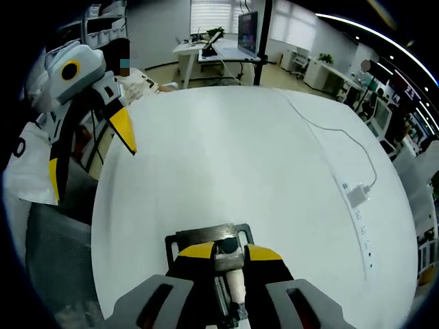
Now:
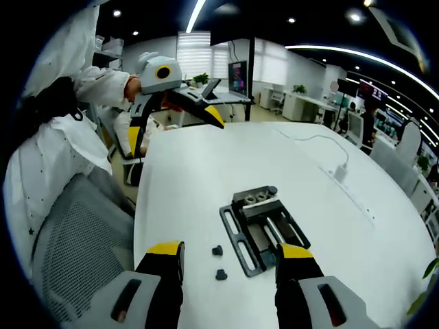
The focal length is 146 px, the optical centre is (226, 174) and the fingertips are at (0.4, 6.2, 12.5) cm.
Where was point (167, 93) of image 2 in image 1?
[87, 93]
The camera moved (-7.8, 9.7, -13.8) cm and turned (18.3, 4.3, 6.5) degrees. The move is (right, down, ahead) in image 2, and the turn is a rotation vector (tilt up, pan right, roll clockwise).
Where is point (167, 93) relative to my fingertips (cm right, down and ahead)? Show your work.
In image 1: (87, 93)
Lens distortion: too large to triangulate
Estimated depth: about 22.6 cm
Right of the camera: about -10.9 cm
Down from the camera: about -15.2 cm
Offset = (right, down, depth) - fingertips = (-10.9, -15.2, 22.6) - (0.4, 6.2, 12.5) = (-11.3, -21.4, 10.1) cm
If I closed now, would that point be between the fingertips? no
